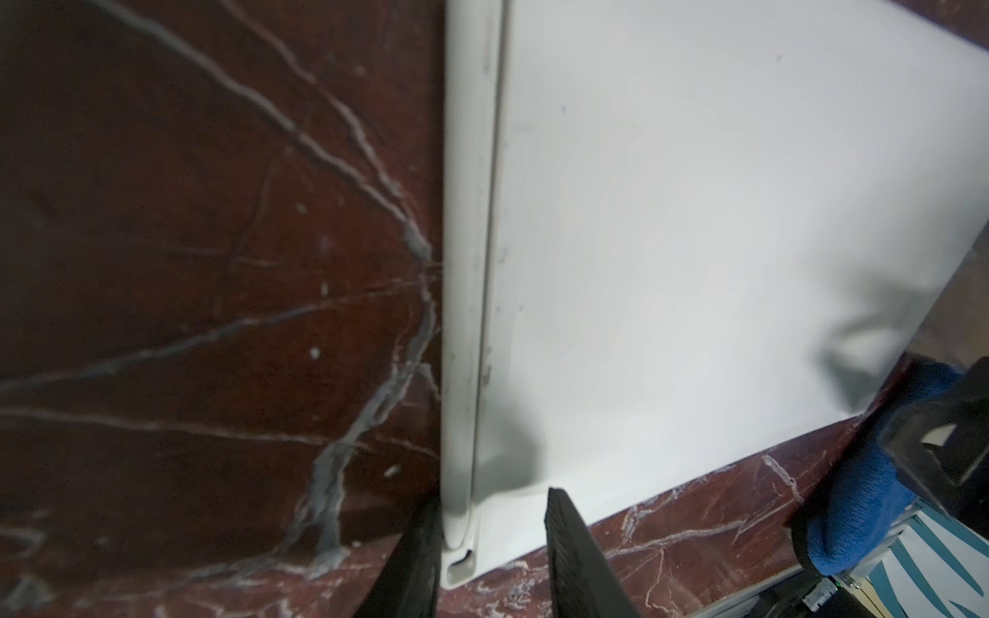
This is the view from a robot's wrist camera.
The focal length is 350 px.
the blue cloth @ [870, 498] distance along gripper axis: 8 cm.
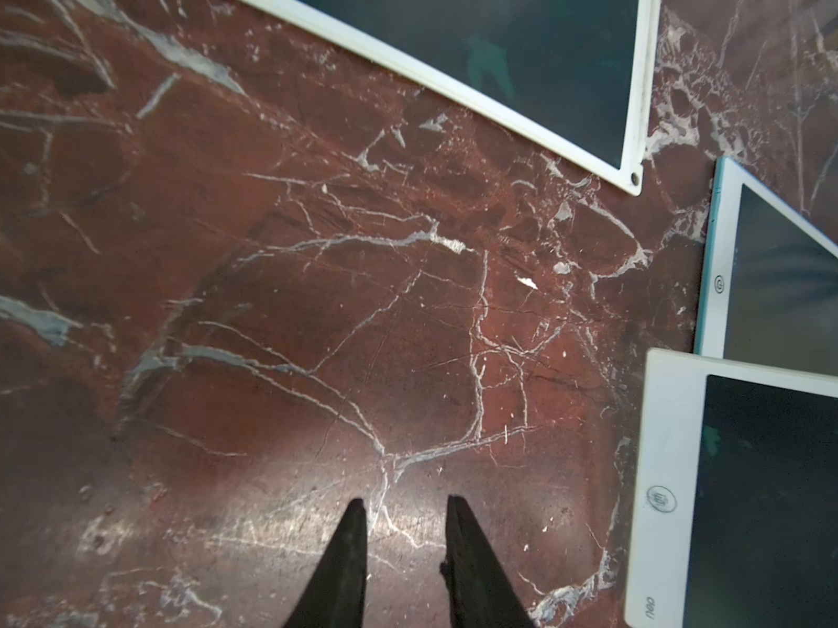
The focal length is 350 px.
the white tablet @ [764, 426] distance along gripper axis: 6 cm.
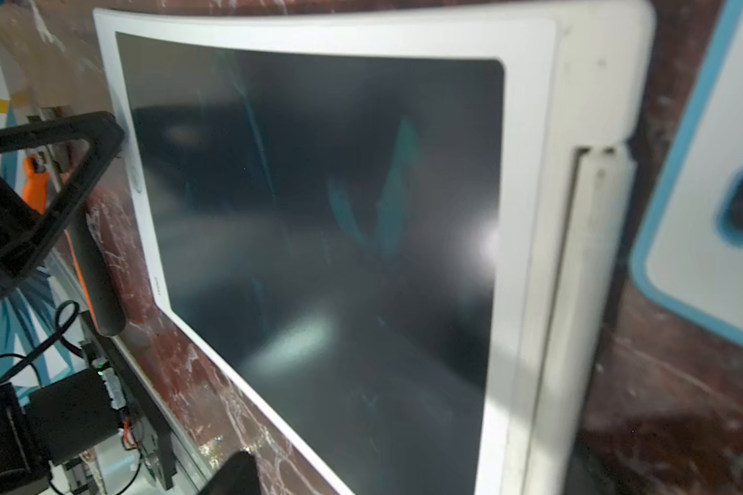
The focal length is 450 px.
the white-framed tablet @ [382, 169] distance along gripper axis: 4 cm.
